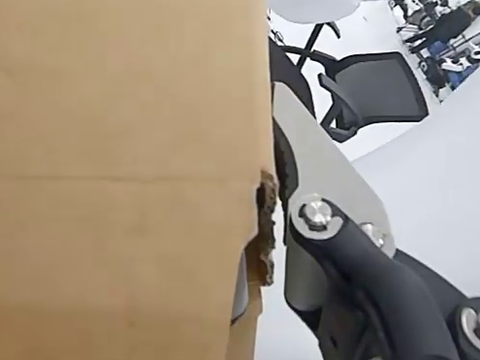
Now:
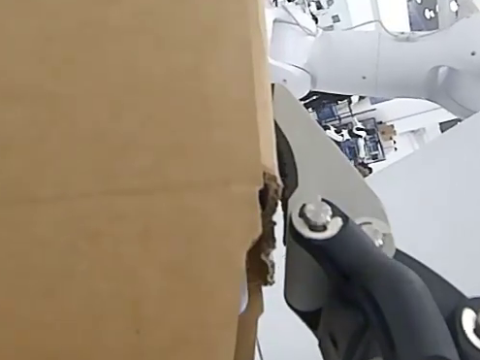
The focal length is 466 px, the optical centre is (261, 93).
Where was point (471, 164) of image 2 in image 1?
out of view
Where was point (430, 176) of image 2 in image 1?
out of view
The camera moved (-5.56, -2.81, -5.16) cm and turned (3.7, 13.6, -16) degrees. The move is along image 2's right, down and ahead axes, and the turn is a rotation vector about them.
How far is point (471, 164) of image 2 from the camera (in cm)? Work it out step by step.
In image 1: out of view, so can't triangulate
Depth ≈ 41.2 cm
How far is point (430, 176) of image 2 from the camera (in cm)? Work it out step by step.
In image 1: out of view, so can't triangulate
Depth ≈ 43.0 cm
